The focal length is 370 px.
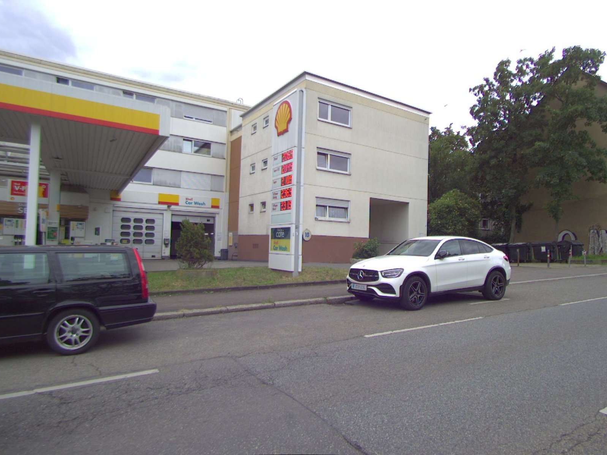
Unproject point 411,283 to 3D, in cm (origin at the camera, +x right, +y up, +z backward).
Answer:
(240, -119, -834)

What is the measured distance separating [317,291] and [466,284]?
12.1ft

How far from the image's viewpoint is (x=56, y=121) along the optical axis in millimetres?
11485

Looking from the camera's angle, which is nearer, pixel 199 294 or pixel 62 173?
pixel 199 294

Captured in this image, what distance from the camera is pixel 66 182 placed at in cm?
2461

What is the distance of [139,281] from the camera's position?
212 inches

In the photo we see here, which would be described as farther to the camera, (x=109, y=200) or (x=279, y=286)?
(x=109, y=200)

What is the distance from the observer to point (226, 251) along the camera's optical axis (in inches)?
1228

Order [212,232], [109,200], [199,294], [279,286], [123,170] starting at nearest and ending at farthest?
[199,294] → [279,286] → [123,170] → [109,200] → [212,232]

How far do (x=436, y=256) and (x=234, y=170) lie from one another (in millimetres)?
24242

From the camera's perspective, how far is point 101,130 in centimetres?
1238

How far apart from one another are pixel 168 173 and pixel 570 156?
29.2 m

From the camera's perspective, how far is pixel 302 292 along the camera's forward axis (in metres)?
9.40

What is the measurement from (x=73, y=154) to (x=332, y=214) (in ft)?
43.1

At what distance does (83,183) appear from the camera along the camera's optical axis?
2594 cm

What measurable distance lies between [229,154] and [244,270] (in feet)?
71.3

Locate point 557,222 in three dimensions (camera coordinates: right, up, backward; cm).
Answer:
(2100, 38, -3104)

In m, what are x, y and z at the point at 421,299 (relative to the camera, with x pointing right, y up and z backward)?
(2.72, -1.60, -8.61)

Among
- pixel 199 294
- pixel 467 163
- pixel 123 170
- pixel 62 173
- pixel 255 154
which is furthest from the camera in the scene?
pixel 467 163

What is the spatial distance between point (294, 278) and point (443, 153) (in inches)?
1335

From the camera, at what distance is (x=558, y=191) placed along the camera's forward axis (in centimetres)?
2715

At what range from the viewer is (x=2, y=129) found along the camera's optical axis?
12.6m

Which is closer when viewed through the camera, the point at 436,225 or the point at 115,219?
the point at 115,219
